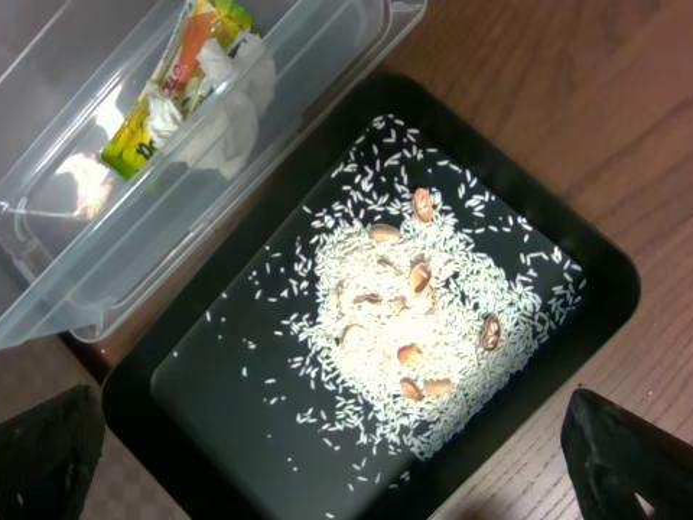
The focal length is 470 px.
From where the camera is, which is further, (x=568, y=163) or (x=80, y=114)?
(x=80, y=114)

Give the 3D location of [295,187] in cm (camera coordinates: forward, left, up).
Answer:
(29.3, 3.3, 4.6)

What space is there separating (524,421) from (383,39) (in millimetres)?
236

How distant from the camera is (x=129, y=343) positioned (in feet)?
1.029

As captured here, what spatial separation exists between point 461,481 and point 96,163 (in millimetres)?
308

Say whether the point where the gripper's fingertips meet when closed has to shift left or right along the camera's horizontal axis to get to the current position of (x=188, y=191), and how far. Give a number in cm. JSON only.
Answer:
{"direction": "left", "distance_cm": 8.1}

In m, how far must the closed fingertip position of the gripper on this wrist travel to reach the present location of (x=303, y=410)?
0.212

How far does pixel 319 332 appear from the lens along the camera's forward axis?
29.5 centimetres

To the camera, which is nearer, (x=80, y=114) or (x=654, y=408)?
(x=654, y=408)

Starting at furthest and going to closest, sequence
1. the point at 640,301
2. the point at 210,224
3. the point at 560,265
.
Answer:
the point at 210,224, the point at 560,265, the point at 640,301

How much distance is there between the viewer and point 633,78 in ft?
0.895

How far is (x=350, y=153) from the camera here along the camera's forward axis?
0.294m

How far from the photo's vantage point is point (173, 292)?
1.005ft

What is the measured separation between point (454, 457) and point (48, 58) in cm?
33.7

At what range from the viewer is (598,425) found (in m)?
0.085

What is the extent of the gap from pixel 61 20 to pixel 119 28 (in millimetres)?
42

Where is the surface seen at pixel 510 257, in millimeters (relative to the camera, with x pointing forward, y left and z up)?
(279, -96, 1)

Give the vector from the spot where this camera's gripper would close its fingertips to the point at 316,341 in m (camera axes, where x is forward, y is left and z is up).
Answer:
(0.201, 0.015, -0.017)

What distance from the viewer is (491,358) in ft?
0.919

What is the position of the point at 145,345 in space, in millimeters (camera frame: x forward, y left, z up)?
(299, 131, -56)

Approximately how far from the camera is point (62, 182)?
0.321 meters

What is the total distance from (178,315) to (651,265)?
285 millimetres

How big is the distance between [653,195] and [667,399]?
0.115 metres

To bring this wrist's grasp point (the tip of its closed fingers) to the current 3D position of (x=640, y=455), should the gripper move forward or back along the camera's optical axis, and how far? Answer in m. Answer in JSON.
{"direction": "back", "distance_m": 0.021}

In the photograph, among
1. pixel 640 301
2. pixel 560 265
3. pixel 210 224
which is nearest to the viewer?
pixel 640 301

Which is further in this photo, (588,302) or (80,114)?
(80,114)

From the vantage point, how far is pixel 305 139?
29.4 cm
